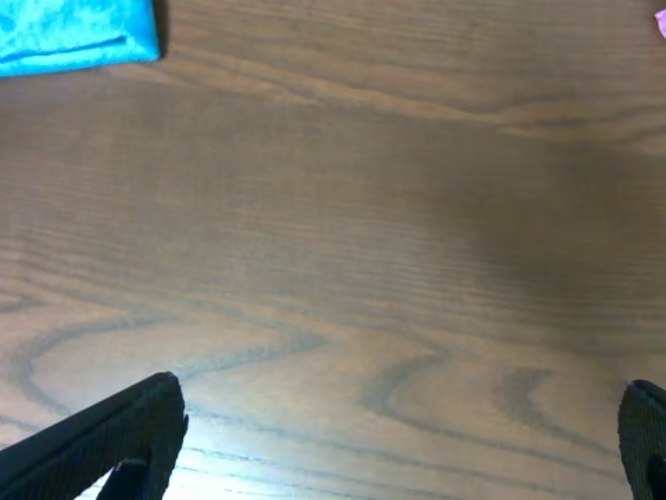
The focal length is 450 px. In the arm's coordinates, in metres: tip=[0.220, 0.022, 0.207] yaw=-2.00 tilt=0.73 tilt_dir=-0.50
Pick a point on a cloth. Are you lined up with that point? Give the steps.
Cloth: pixel (22, 36)
Spot straight below the gripper: (377, 394)
Gap right in the image ≈ -0.268 m
Gap up in the image ≈ 0.250 m
Image right, in the arm's axes = (cos(yaw), sin(yaw)) = (cos(-2.00), sin(-2.00)) = (-0.416, -0.909)
Image up, in the arm's axes = (-sin(yaw), cos(yaw)) = (0.909, -0.416)
Move = gap right · image right + gap up · image up = -0.268 · (-0.416, -0.909) + 0.250 · (0.909, -0.416) = (0.339, 0.140) m
Target = tip + move = (0.220, 0.022) + (0.339, 0.140) = (0.559, 0.162) m
Distance to move = √(0.339² + 0.140²) = 0.367 m
Lined up (within 0.02 m)? 0.367 ≥ 0.02, so no
